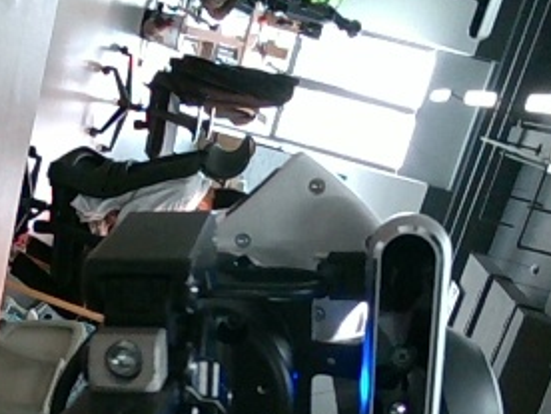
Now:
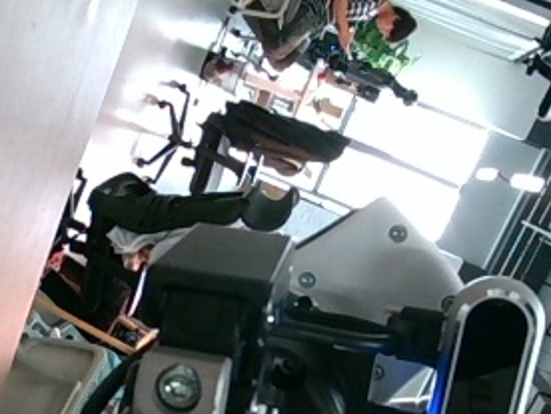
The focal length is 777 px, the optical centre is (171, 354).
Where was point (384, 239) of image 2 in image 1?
[305, 193]
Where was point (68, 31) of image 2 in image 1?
out of view
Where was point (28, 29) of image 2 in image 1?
out of view
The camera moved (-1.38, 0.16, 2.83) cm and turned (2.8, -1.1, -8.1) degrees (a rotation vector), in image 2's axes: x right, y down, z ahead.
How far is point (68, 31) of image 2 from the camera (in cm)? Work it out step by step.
In image 1: out of view, so can't triangulate
Estimated depth: about 112.1 cm
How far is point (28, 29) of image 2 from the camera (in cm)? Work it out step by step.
In image 1: out of view, so can't triangulate
Estimated depth: about 100.7 cm
